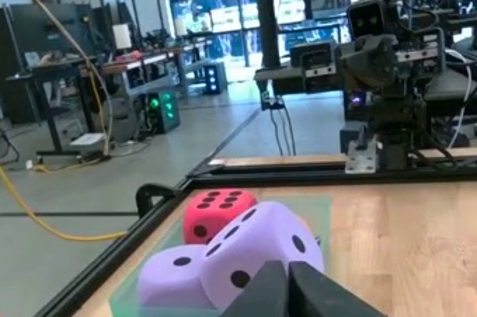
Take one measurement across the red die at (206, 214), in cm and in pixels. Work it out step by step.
Physical size ≈ 9.1 cm
Endpoints: (183, 233), (237, 189)
Size in the image = √((237 − 183)² + (233 − 189)²) = 70 px
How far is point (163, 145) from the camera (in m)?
4.37
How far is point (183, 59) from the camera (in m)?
5.33
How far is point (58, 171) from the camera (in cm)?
403.9
